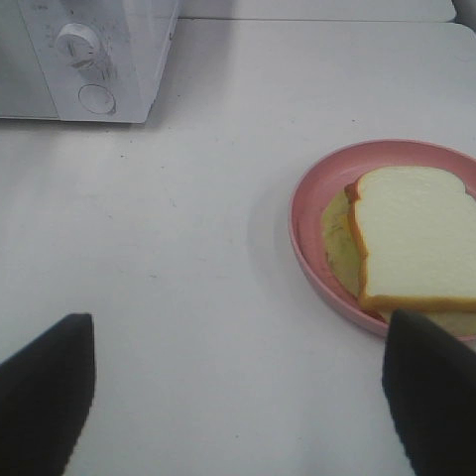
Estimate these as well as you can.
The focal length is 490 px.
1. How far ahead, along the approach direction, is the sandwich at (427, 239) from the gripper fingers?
24.0 centimeters
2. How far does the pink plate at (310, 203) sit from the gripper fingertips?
33.8 centimeters
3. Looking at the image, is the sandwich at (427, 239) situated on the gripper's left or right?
right
